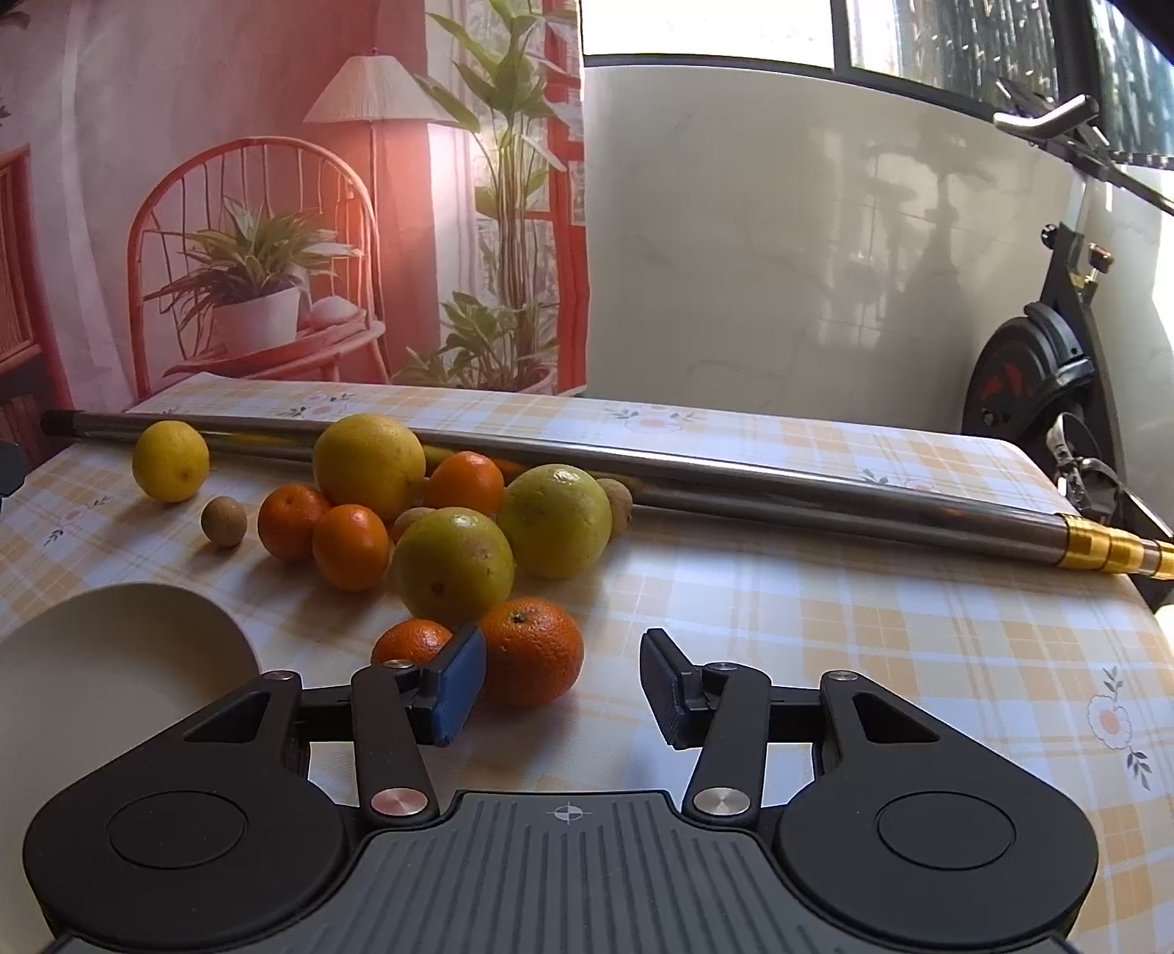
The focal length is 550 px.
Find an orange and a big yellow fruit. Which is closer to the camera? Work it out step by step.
Orange: pixel (532, 637), depth: about 16.7 cm
Big yellow fruit: pixel (368, 459), depth: about 24.6 cm
Comparison: 16.7 < 24.6
Closer to the camera: orange
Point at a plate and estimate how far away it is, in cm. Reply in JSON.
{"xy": [116, 664], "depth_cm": 17.2}
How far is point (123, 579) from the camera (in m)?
0.231
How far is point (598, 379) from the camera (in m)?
1.359
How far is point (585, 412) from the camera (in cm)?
39.3
